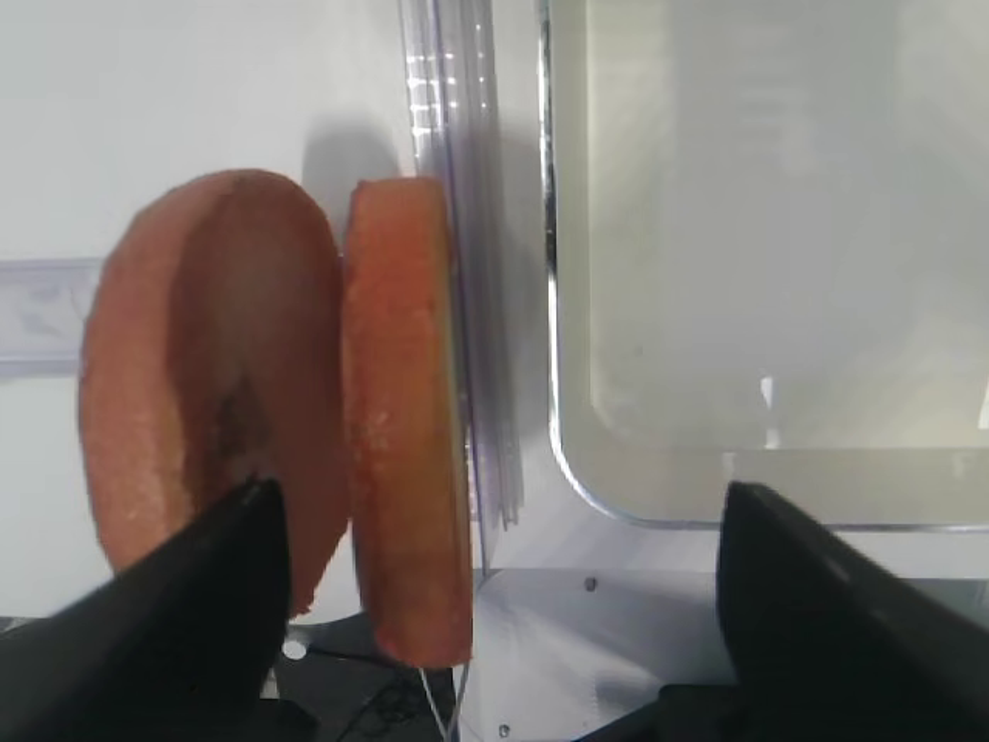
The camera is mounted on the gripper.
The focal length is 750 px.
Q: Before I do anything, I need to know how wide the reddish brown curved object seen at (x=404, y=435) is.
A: 1.7 cm
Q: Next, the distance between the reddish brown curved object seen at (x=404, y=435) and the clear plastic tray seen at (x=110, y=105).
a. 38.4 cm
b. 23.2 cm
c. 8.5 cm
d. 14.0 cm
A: d. 14.0 cm
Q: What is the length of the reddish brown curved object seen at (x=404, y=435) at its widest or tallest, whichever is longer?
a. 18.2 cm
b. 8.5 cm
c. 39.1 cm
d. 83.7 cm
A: b. 8.5 cm
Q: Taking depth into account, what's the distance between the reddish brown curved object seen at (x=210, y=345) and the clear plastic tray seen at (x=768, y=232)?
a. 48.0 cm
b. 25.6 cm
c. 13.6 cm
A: c. 13.6 cm
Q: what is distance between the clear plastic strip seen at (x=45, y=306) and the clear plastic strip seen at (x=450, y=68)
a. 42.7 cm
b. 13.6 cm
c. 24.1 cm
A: b. 13.6 cm
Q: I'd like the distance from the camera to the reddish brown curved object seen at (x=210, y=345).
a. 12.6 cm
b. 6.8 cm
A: a. 12.6 cm
